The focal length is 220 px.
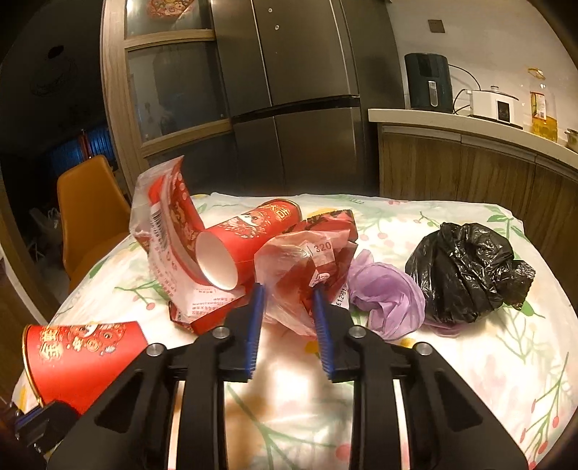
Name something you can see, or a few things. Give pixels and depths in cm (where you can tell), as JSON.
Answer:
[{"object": "printed plastic bag", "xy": [170, 231], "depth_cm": 14.5}, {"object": "crumpled red-and-clear wrapper", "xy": [307, 268]}, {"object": "floral tablecloth", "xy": [470, 362]}, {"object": "black bag", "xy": [466, 271], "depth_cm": 11.4}, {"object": "purple bag", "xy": [390, 297], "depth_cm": 12.6}]

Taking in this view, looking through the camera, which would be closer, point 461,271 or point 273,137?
point 461,271

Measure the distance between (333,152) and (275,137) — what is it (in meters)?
0.292

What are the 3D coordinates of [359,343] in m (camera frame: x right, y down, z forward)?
(0.025, 0.038, 0.070)

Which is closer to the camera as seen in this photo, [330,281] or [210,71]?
[330,281]

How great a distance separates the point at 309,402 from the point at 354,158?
72.7cm

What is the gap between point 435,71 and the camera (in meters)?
0.614

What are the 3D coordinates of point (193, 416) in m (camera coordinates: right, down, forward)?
(-0.025, 0.047, 0.040)

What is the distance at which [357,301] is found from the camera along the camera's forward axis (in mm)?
153

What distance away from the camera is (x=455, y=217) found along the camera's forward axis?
0.295 meters

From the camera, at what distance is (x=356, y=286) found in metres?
0.145

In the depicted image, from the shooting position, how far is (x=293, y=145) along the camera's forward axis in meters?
0.850

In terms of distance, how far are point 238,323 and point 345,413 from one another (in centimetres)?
9.1

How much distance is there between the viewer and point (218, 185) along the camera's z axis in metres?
1.196

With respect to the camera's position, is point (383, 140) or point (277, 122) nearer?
point (383, 140)

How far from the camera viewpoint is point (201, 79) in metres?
0.925

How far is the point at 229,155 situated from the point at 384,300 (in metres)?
1.222

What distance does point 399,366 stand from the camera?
0.197 ft
